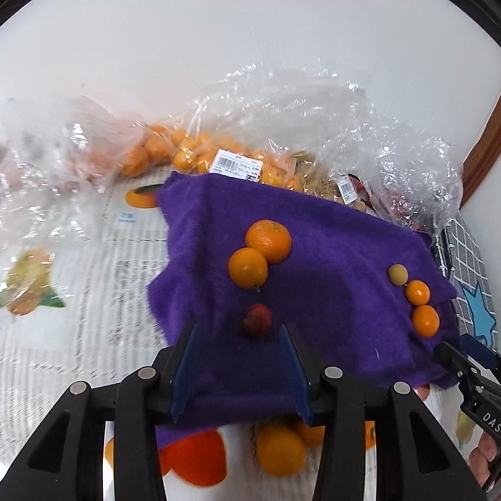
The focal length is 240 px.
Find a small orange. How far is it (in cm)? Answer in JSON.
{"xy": [426, 322], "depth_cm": 20.4}
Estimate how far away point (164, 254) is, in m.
0.203
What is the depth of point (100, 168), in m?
0.191
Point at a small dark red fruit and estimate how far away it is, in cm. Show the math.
Position in the image: (257, 322)
Edges: (251, 335), (266, 306)
Span in pixels = sqrt((266 - 251)^2 + (335 - 306)^2) = 33 px
Real span ≈ 2.3 cm
Distance = focal length * real span / span in pixels = 240 * 2.3 / 33 = 16.7 cm
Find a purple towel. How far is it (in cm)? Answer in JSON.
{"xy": [332, 288], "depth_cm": 22.4}
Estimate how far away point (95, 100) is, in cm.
24.0
